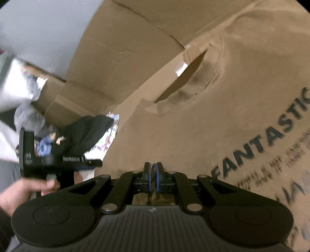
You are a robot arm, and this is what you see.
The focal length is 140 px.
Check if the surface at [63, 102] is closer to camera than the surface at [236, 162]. no
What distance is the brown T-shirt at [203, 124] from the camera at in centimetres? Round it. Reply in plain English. Looks like 14 centimetres.
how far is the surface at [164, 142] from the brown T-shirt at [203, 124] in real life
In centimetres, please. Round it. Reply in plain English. Roughly 6 centimetres.
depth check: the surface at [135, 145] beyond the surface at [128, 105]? no
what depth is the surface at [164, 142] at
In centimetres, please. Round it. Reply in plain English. The depth is 18 centimetres.
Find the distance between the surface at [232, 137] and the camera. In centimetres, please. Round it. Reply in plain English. Close to 11 centimetres.
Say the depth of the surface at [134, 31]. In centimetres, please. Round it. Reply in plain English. It's roughly 26 centimetres from the lens.
